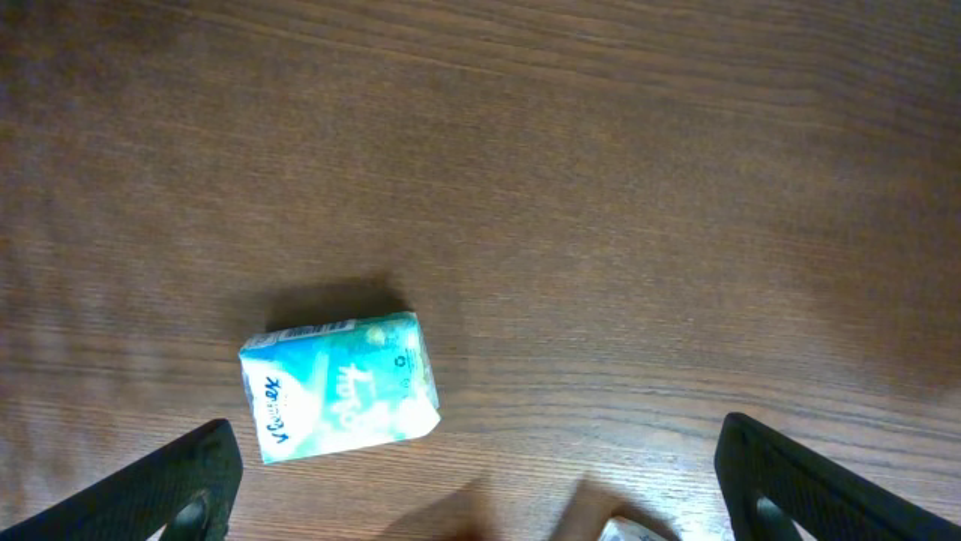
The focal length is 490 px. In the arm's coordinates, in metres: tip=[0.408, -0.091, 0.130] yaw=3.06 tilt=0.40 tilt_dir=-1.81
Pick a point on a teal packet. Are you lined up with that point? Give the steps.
Teal packet: at (341, 385)
Going straight down, the gripper lands at: (460, 324)
Error right in the picture ~ -0.049 m
Error up in the picture ~ -0.021 m
Picture right, in the arm's axes = (cos(yaw), sin(yaw)) = (cos(3.06), sin(3.06)) = (-0.997, 0.082)
Picture up, in the arm's axes = (-sin(yaw), cos(yaw)) = (-0.082, -0.997)
Move = error right * picture right + error up * picture up = -0.049 * (-0.997, 0.082) + (-0.021) * (-0.082, -0.997) = (0.051, 0.017) m
Target = tip + move = (0.408, -0.091) + (0.051, 0.017) = (0.459, -0.074) m
Length of the move = sqrt(0.051**2 + 0.017**2) = 0.054 m
Lined up (within 0.02 m)? 0.054 >= 0.02, so no
